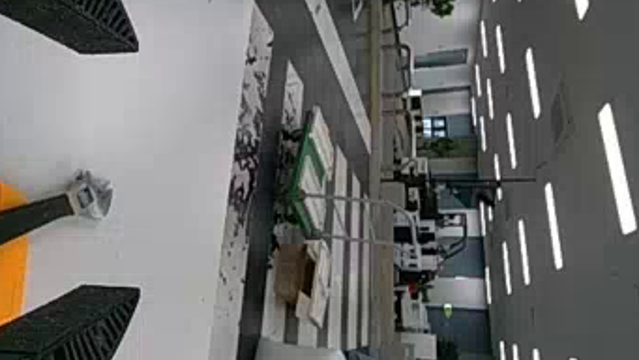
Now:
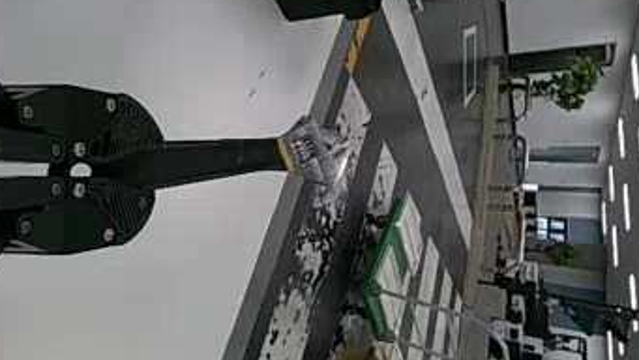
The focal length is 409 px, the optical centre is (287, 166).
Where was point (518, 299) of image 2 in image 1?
[413, 190]
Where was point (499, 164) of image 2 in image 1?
[388, 72]
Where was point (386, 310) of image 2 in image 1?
[311, 211]
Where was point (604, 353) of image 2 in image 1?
[478, 222]
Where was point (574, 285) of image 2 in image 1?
[455, 172]
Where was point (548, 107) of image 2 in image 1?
[425, 15]
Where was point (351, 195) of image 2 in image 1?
[266, 114]
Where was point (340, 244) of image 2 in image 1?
[262, 161]
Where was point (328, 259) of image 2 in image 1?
[255, 176]
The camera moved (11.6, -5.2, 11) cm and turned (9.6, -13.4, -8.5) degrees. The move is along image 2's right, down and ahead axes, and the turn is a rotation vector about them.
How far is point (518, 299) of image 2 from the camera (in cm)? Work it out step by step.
In image 1: (413, 190)
Lens distortion: small
Corrected for the turn = (413, 190) rotated by (-9.6, 13.4, 8.5) degrees = (522, 296)
Parallax in x = 522 − 518 = 4 px, too small to triangulate
Estimated depth ≈ 802.6 cm
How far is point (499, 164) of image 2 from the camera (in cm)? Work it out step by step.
In image 1: (388, 72)
Lens distortion: small
Corrected for the turn = (388, 72) rotated by (-9.6, 13.4, 8.5) degrees = (503, 161)
Parallax in x = 503 − 499 = 4 px, too small to triangulate
Estimated depth ≈ 765.3 cm
